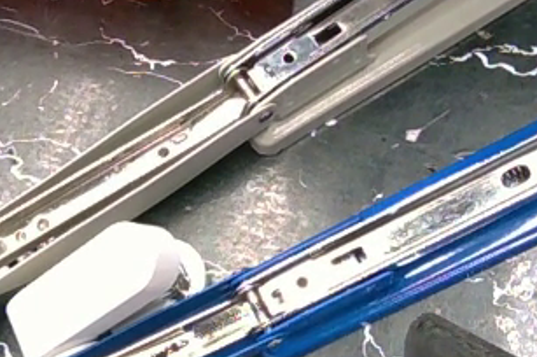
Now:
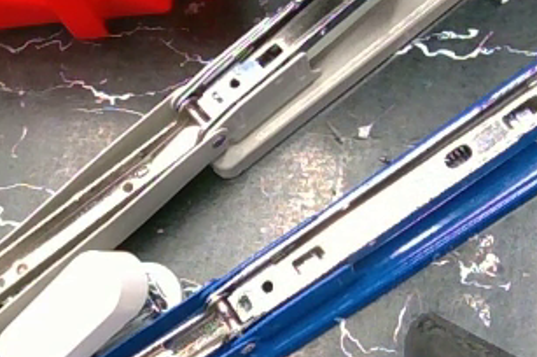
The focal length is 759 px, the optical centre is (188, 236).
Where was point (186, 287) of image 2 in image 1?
[209, 270]
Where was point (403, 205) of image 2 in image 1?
[451, 218]
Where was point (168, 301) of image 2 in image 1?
[192, 283]
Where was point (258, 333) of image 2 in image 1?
[285, 329]
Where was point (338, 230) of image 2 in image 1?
[382, 234]
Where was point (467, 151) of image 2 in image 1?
[525, 172]
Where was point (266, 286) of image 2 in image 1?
[301, 281]
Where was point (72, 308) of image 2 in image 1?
[99, 279]
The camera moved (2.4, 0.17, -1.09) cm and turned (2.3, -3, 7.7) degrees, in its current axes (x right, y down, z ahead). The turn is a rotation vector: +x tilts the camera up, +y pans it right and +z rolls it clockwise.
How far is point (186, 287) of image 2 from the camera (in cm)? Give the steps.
In image 1: (209, 270)
Lens distortion: small
With the camera's turn undone = (209, 270) rotated by (-2.3, 3, -7.7) degrees = (255, 295)
Disparity in x = 255 - 186 = 69 px
Pixels from centre = 255 - 188 = 67 px
Depth = (focal length * move right - pixels from centre * move ahead) / disparity = (759 * 2.4 - 67 * (-1.09)) / 69 = (1821.6 - (-73.03)) / 69 = 1894.63 / 69 = 27.5 cm
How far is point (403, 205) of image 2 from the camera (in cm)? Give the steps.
In image 1: (451, 218)
Lens distortion: small
With the camera's turn undone = (451, 218) rotated by (-2.3, 3, -7.7) degrees = (493, 210)
Disparity in x = 493 - 403 = 90 px
Pixels from centre = 493 - 188 = 305 px
Depth = (focal length * move right - pixels from centre * move ahead) / disparity = (759 * 2.4 - 305 * (-1.09)) / 90 = (1821.6 - (-332.45)) / 90 = 2154.05 / 90 = 23.9 cm
